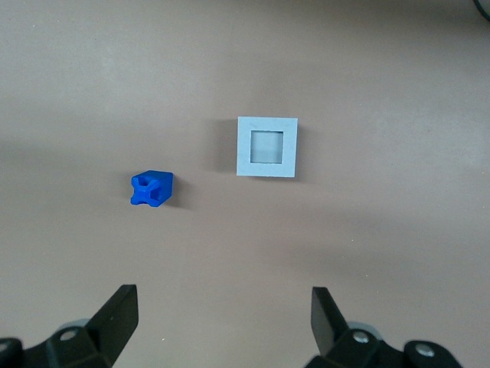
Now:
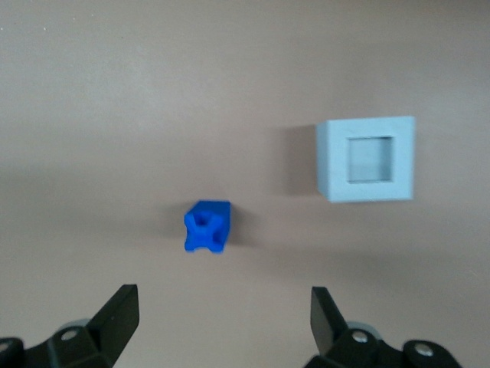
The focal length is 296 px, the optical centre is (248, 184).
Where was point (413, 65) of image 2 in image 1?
[313, 81]
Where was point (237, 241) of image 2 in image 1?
[176, 204]
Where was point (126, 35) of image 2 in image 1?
[99, 38]
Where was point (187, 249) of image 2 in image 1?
[132, 203]
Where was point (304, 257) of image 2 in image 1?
[226, 219]
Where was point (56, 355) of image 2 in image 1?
on the gripper
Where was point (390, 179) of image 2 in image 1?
[281, 162]
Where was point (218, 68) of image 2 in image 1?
[168, 70]
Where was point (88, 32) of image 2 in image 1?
[69, 32]
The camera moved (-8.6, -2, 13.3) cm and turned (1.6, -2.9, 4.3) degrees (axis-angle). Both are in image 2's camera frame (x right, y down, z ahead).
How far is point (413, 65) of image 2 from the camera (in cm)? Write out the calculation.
Match in image 1: (313, 81)
Lens distortion: small
Corrected for the turn = (313, 81) rotated by (-1.6, 2.9, -4.3) degrees = (321, 84)
Parallax in x = 321 − 413 = -92 px
Pixels from centre = 321 − 248 = 73 px
Depth = (focal length × move right − pixels from centre × move ahead) / parallax = (296 × (-8.6) − 73 × 13.3) / (-92) = (-2545.6 − 970.9) / (-92) = -3516.5 / (-92) = 38.2 cm
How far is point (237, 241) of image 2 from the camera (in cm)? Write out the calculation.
Match in image 1: (176, 204)
Lens distortion: small
Corrected for the turn = (176, 204) rotated by (-1.6, 2.9, -4.3) degrees = (194, 217)
Parallax in x = 194 − 237 = -43 px
Pixels from centre = 194 − 248 = -54 px
Depth = (focal length × move right − pixels from centre × move ahead) / parallax = (296 × (-8.6) − (-54) × 13.3) / (-43) = (-2545.6 − (-718.2)) / (-43) = -1827.4 / (-43) = 42.5 cm
